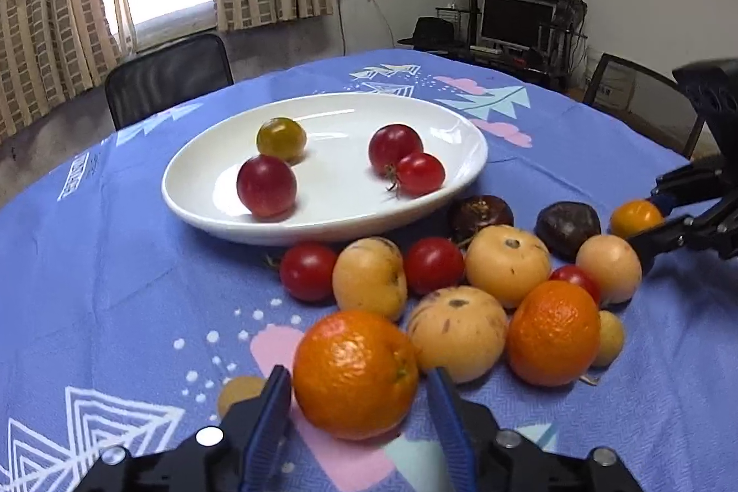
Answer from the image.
Which of the orange located at (356, 375) or the small red tomato located at (307, 265) could a straight wire from the camera reach using the shorter length?
the orange

If the camera may only move in a straight line, which of the small red tomato located at (307, 265) or the orange located at (356, 375) is the longer trip to bump?
the small red tomato

